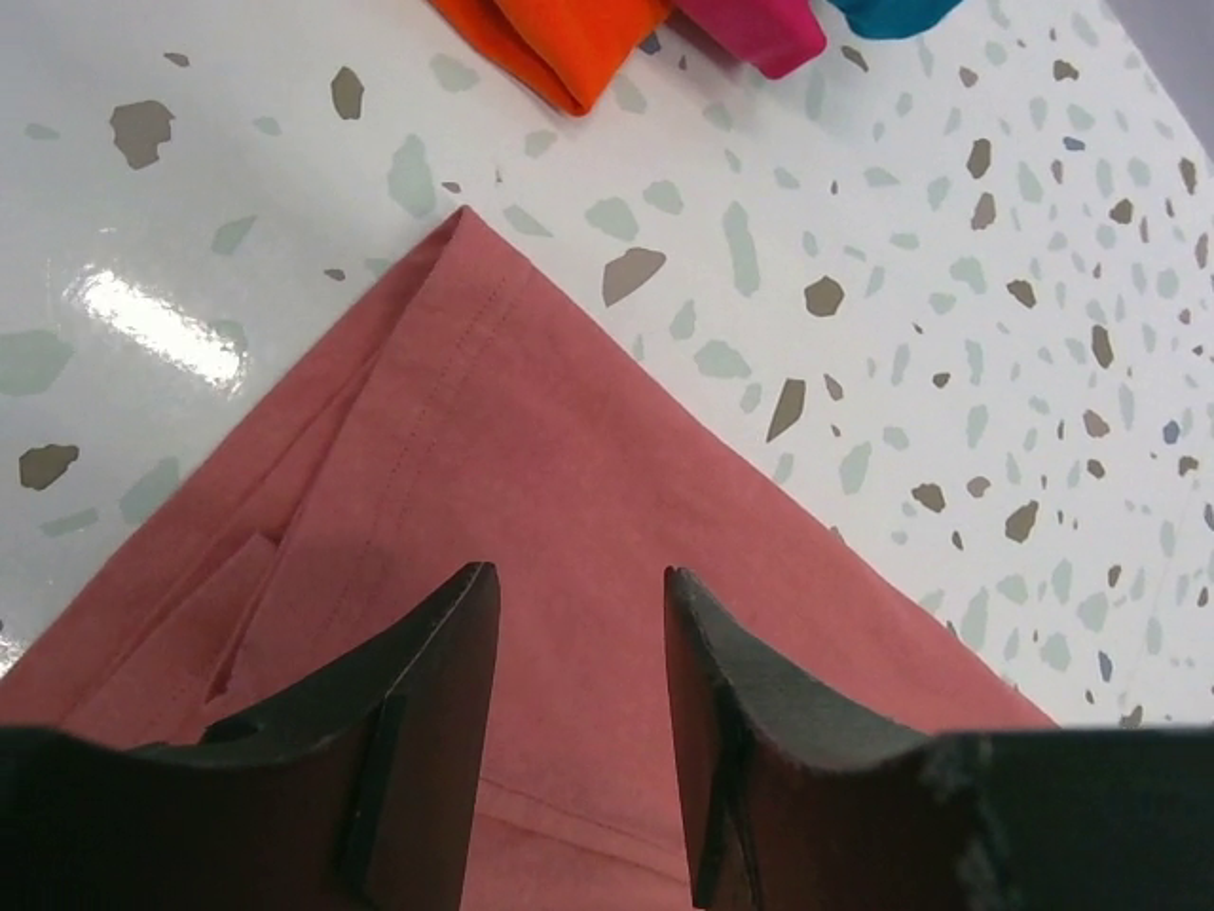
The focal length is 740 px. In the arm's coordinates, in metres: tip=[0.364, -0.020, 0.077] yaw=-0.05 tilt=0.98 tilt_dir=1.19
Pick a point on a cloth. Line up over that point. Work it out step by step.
Cloth: at (465, 422)
Going straight down, the gripper lands at: (482, 561)
Offset right in the picture ≈ -0.007 m
Offset up in the picture ≈ 0.039 m
Picture right, in the arm's axes = (cos(yaw), sin(yaw)) = (cos(-0.05), sin(-0.05)) = (0.999, -0.050)
Picture up, in the arm's axes = (-sin(yaw), cos(yaw)) = (0.050, 0.999)
Move = offset right * picture right + offset up * picture up = -0.007 * (0.999, -0.050) + 0.039 * (0.050, 0.999) = (-0.005, 0.039) m
New position = tip + move = (0.364, -0.020) + (-0.005, 0.039) = (0.359, 0.019) m
Distance to move = sqrt((-0.005)^2 + 0.039^2) = 0.039 m
Lined up already (within 0.02 m)? 0.039 >= 0.02, so no
